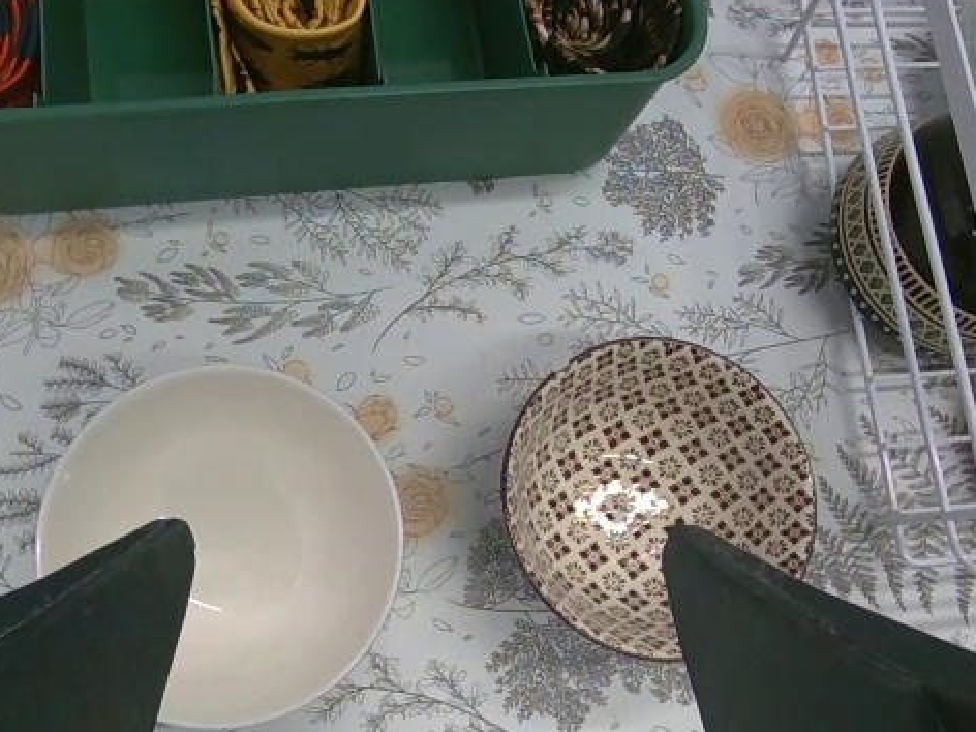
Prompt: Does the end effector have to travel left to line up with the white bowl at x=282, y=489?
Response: yes

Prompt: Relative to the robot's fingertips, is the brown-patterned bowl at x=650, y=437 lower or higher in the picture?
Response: In the picture, the brown-patterned bowl at x=650, y=437 appears higher than the robot's fingertips.

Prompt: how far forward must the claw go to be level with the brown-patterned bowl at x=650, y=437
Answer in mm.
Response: That'd be 137 mm.

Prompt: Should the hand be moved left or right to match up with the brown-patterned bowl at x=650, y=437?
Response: Looks like right.

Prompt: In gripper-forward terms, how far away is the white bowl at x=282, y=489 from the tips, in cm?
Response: The white bowl at x=282, y=489: 11.3 cm.

